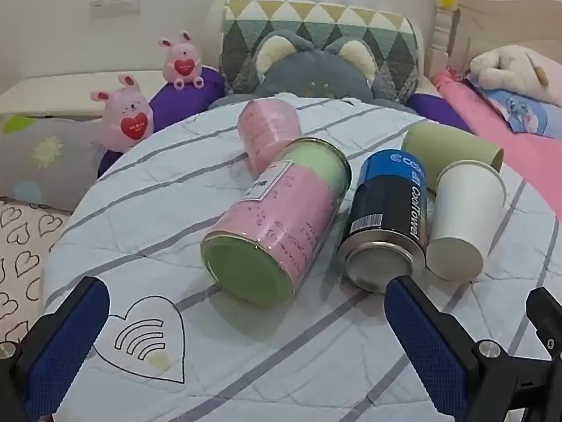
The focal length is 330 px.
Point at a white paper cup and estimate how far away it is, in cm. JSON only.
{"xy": [472, 191], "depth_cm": 22.5}
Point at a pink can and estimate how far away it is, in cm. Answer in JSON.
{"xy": [262, 247], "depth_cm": 18.1}
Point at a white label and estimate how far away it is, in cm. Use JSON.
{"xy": [265, 182], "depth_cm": 22.7}
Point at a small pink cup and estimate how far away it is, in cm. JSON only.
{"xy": [268, 123], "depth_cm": 31.3}
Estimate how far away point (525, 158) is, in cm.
65.2
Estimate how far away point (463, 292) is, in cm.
21.4
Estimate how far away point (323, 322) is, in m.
0.204
